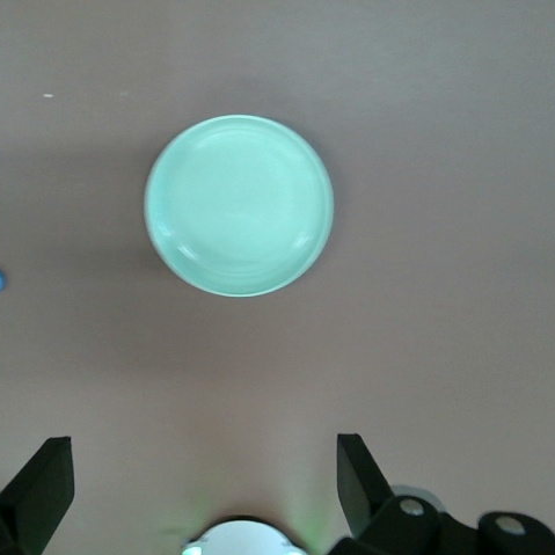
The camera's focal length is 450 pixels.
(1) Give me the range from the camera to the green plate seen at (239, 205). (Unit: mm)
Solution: Approx. 500 mm
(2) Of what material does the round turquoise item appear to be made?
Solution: Plastic or glazed ceramic
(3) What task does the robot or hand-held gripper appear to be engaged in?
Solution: Possibly approaching a plate
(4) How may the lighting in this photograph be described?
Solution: Soft and rather dim
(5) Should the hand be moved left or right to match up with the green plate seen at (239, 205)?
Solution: Right
